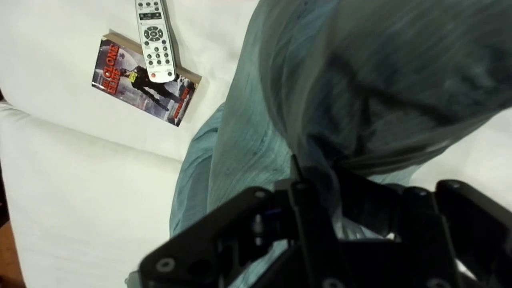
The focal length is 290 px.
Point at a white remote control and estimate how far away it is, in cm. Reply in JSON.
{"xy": [162, 71], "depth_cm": 50.2}
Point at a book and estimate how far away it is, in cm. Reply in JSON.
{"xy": [162, 99], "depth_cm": 54.6}
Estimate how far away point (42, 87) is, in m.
0.589
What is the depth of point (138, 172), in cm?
69.8
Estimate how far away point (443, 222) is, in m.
0.093
